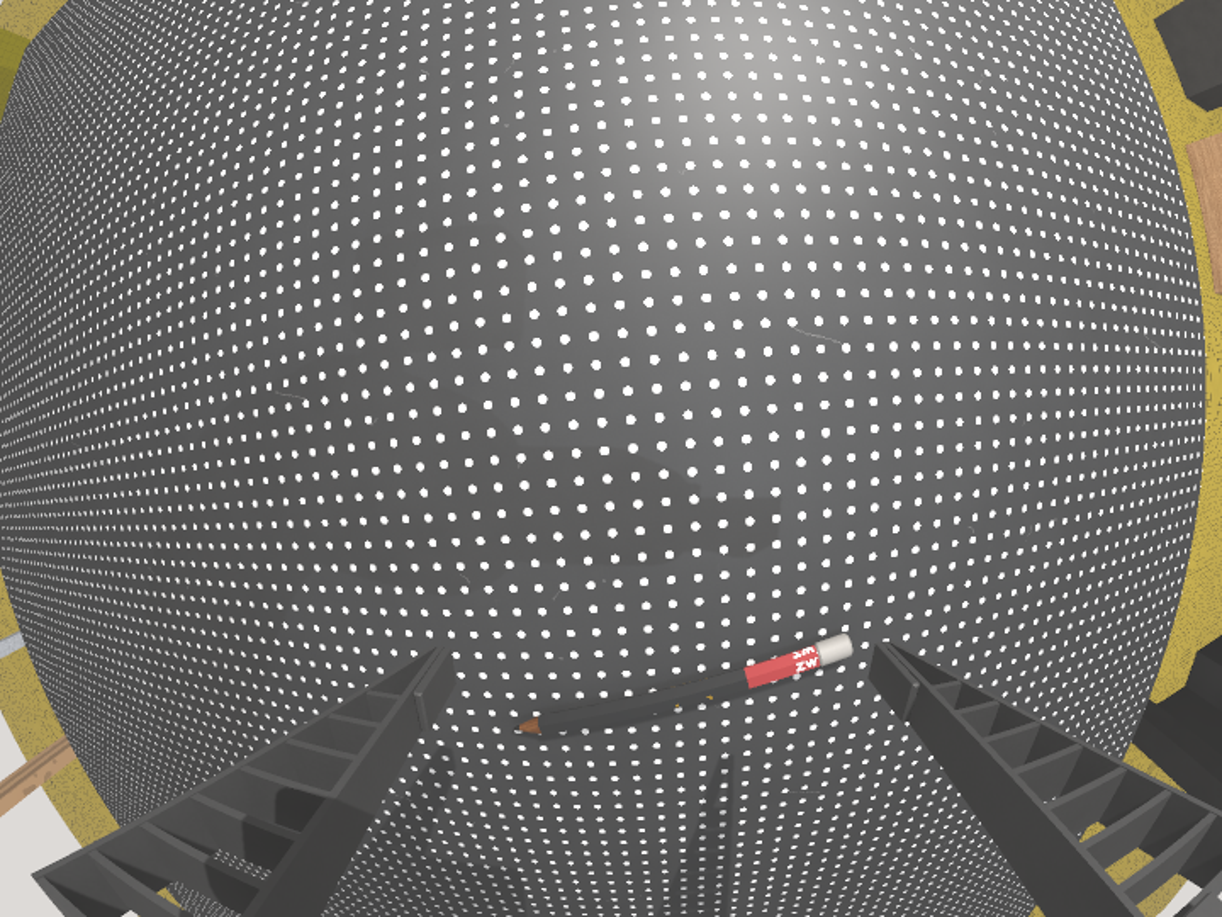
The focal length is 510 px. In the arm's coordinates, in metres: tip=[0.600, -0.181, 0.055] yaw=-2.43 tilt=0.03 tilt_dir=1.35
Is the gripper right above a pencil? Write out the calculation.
Pencil: pixel (693, 690)
Where the gripper would land: (658, 556)
Offset right in the image ≈ 0.015 m
Offset up in the image ≈ -0.056 m
Image right, in the arm's axes = (cos(yaw), sin(yaw)) = (cos(-2.43), sin(-2.43)) = (-0.757, -0.653)
Image up, in the arm's axes = (-sin(yaw), cos(yaw)) = (0.653, -0.757)
Move = offset right * image right + offset up * image up = 0.015 * (-0.757, -0.653) + (-0.056) * (0.653, -0.757) = (-0.048, 0.033) m
Target = tip + move = (0.600, -0.181) + (-0.048, 0.033) = (0.552, -0.148) m
Distance to move = sqrt((-0.048)^2 + 0.033^2) = 0.058 m
Lined up (within 0.02 m)? 0.058 >= 0.02, so no
